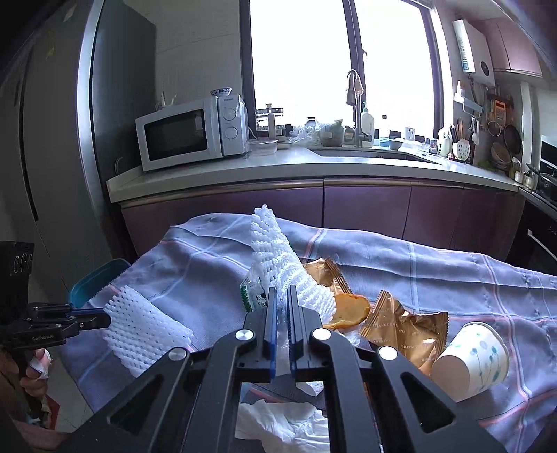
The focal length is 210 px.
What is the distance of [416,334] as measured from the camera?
0.179m

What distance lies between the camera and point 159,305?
0.244m

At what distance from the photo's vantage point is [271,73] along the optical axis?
3.199 feet

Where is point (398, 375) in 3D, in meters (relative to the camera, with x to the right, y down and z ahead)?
(0.037, 0.042, 0.050)

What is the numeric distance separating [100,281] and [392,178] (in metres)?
0.948

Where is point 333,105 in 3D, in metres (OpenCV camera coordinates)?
(0.325, -0.828, 1.084)

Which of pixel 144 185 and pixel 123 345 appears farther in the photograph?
pixel 144 185

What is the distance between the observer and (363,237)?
34.9 centimetres

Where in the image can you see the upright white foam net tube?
(279, 258)

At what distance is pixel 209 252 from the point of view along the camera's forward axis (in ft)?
1.123

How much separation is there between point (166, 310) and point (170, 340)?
73mm

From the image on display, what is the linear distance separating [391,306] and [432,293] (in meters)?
0.104

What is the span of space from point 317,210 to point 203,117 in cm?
53.6

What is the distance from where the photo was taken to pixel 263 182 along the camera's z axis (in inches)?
24.52

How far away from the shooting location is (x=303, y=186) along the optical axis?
633 mm

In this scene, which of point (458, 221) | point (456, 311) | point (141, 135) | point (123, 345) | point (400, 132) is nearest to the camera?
point (123, 345)

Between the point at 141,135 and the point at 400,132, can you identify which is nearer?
the point at 141,135

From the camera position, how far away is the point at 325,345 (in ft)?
0.228
